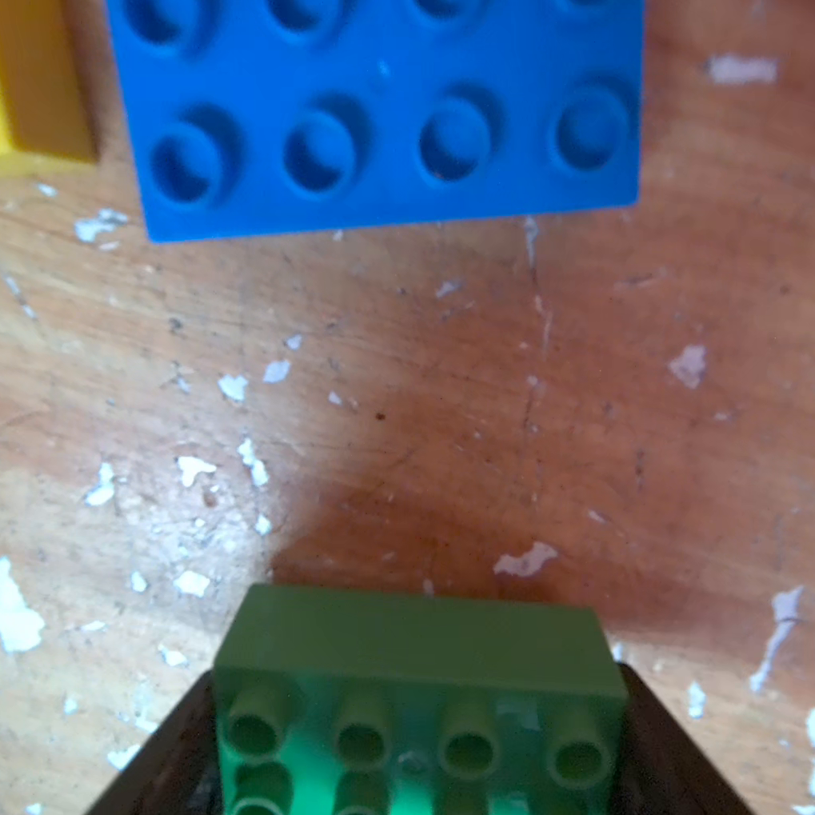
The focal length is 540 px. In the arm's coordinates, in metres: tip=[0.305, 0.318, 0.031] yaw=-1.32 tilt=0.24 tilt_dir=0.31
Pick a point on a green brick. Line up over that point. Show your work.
Green brick: pixel (399, 709)
Going straight down, the gripper lands at: (423, 698)
Gap right in the picture: about -0.004 m
Gap up in the picture: about 0.010 m (measured parallel to the ground, though from here the point appears below the landing spot)
Picture right, in the arm's axes = (cos(yaw), sin(yaw)) = (cos(-1.32), sin(-1.32)) = (0.248, -0.969)
Picture up, in the arm's axes = (-sin(yaw), cos(yaw)) = (0.969, 0.248)
Move = gap right * picture right + gap up * picture up = -0.004 * (0.248, -0.969) + 0.010 * (0.969, 0.248) = (0.009, 0.006) m
New position = tip + move = (0.305, 0.318) + (0.009, 0.006) = (0.314, 0.324) m
Distance to move = sqrt(0.009^2 + 0.006^2) = 0.011 m
Lined up before moving (within 0.02 m)? 0.011 < 0.02, so yes
